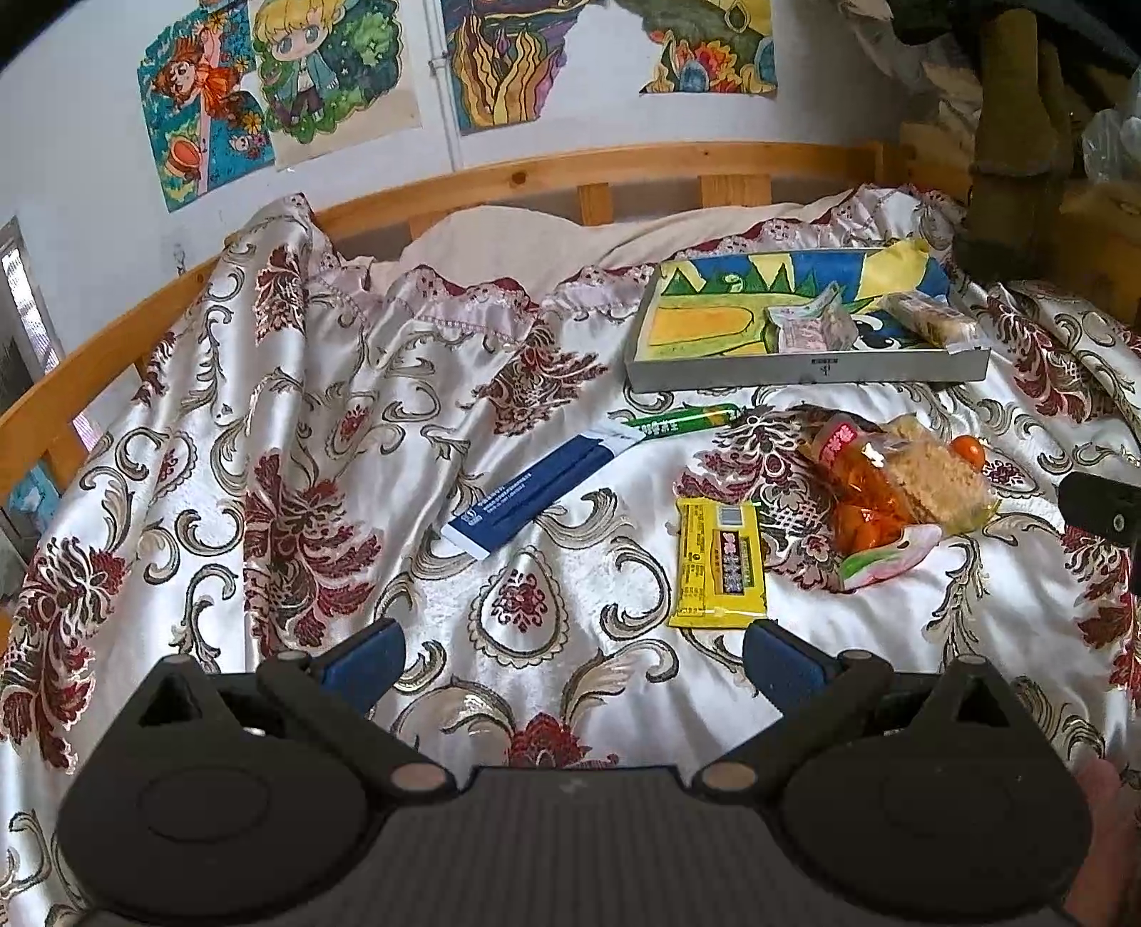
If the yellow packet near [719, 562] were shoved sideways into the crispy bar, which side of the yellow packet near [719, 562] would take the hit, left or right, as the camera sees it?

right

A person facing the same way as the camera: which side of the yellow packet near [719, 562] is the crispy bar on for them, left or right?

right

If the camera pans right, will the pink-green sweet drift toward the middle of the frame?

yes

